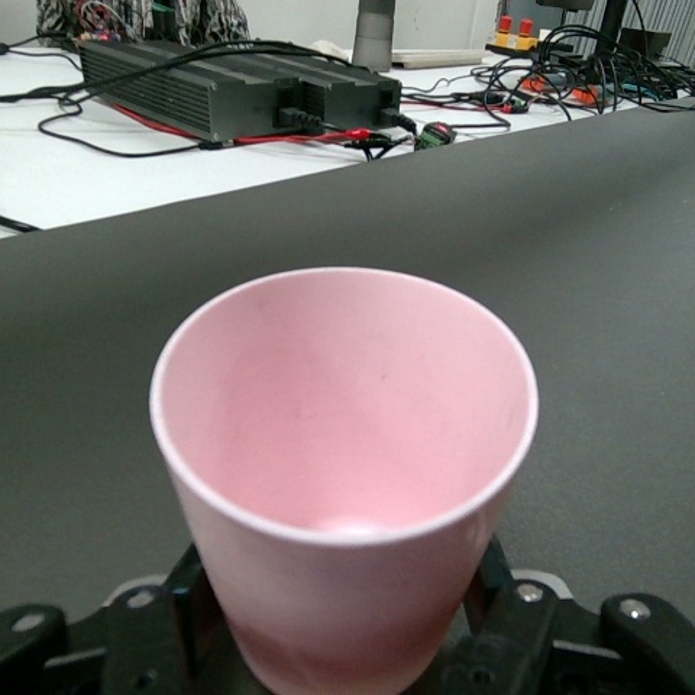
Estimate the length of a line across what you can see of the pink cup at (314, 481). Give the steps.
Physical span ≈ 5.2 cm
Endpoints: (174, 481), (510, 481)
Apparent span = 510 - 174 = 336 px
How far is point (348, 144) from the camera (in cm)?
56.1
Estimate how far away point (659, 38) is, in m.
1.456
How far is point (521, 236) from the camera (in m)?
0.415
